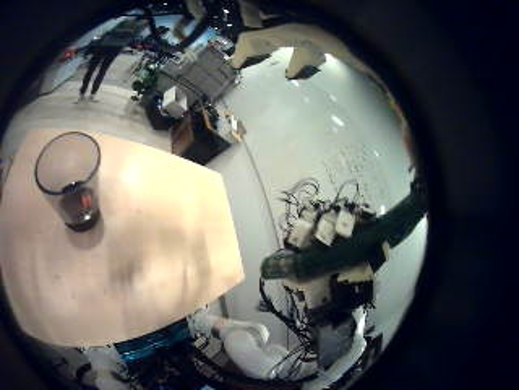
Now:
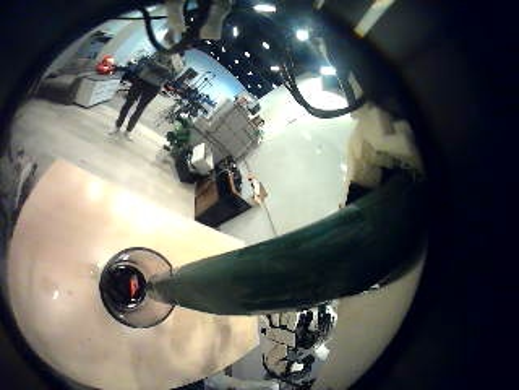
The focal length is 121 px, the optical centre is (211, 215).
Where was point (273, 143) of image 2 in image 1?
[252, 82]
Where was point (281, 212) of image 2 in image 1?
[261, 147]
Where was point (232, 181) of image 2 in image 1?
[207, 118]
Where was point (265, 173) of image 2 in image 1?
[244, 110]
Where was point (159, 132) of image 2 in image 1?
[126, 87]
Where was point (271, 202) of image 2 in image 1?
[251, 138]
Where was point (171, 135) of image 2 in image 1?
[138, 85]
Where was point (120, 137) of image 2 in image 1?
[86, 102]
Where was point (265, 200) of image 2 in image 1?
[244, 136]
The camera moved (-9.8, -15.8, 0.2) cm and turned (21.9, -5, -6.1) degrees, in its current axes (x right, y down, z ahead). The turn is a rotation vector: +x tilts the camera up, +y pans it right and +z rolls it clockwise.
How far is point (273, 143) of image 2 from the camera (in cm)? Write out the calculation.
In image 1: (252, 82)
Lens distortion: too large to triangulate
Depth ≈ 169.0 cm
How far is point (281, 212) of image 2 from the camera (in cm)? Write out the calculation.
In image 1: (261, 147)
Lens distortion: too large to triangulate
Depth ≈ 126.2 cm
